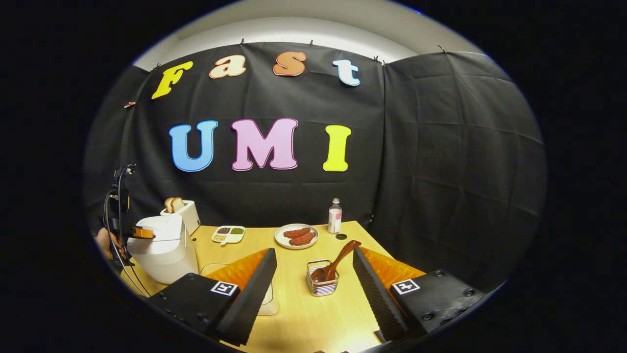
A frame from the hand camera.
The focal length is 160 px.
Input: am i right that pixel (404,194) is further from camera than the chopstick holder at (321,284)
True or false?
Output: True.
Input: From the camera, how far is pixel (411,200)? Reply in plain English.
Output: Its depth is about 833 millimeters.
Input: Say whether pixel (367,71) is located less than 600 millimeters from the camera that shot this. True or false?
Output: False.
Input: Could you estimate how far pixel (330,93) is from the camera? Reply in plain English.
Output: Somewhere near 833 millimeters.
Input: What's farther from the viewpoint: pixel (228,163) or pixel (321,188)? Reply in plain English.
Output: I'd go with pixel (321,188).
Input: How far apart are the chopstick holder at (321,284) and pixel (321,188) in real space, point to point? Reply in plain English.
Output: approx 656 millimeters
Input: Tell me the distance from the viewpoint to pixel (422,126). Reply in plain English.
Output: Its depth is about 756 millimeters.
